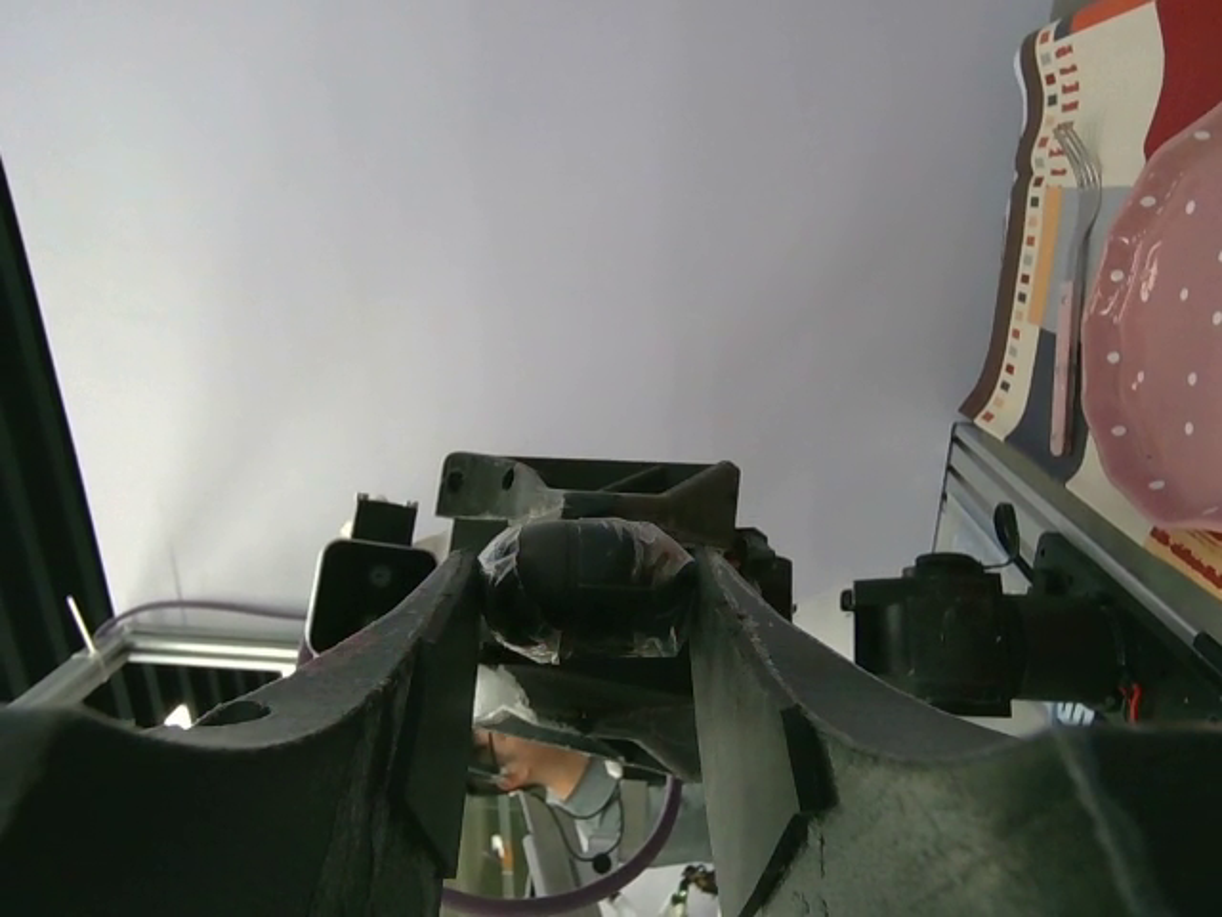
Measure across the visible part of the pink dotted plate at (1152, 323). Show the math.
Actual size ≈ 18.5 cm
Edges: (1151, 159), (1151, 518)
Apparent size = 518 - 159 = 359 px
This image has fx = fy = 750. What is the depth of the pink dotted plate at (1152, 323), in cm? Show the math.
Distance = focal length · actual size / apparent size = 750 · 18.5 / 359 = 38.6 cm
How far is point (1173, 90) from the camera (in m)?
0.40
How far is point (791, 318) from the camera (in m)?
0.68
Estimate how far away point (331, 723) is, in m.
0.07
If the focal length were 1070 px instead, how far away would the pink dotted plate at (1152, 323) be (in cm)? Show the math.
Distance = focal length · actual size / apparent size = 1070 · 18.5 / 359 = 55.1 cm
